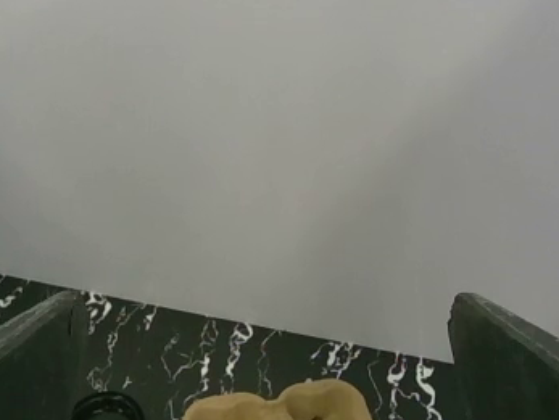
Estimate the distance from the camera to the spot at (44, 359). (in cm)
12.0 cm
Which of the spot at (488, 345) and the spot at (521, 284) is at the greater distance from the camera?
the spot at (521, 284)
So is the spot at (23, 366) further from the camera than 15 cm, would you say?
no
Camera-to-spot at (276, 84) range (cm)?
63.4 cm
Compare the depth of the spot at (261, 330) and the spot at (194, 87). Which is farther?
the spot at (261, 330)
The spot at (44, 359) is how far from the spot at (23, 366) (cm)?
1.0 cm
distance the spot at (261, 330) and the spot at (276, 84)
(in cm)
39.6 cm
